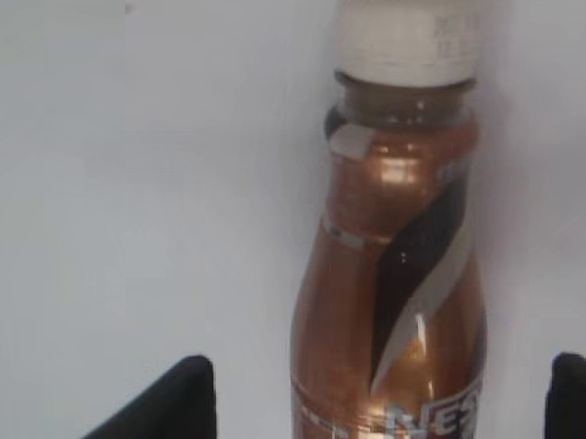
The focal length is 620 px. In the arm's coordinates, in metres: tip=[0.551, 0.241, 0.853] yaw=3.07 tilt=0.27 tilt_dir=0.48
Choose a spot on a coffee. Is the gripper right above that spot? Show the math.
Coffee: at (393, 321)
Going straight down, the gripper lands at: (413, 298)
Offset right in the picture ≈ -0.005 m
Offset up in the picture ≈ -0.006 m
Picture right, in the arm's axes = (cos(yaw), sin(yaw)) = (cos(3.07), sin(3.07)) = (-0.997, 0.072)
Picture up, in the arm's axes = (-sin(yaw), cos(yaw)) = (-0.072, -0.997)
Move = offset right × picture right + offset up × picture up = -0.005 × (-0.997, 0.072) + (-0.006) × (-0.072, -0.997) = (0.005, 0.006) m
Target = tip + move = (0.551, 0.241) + (0.005, 0.006) = (0.556, 0.247) m
Length of the move = √(0.005² + 0.006²) = 0.008 m
Lined up (within 0.02 m)? 0.008 < 0.02, so yes
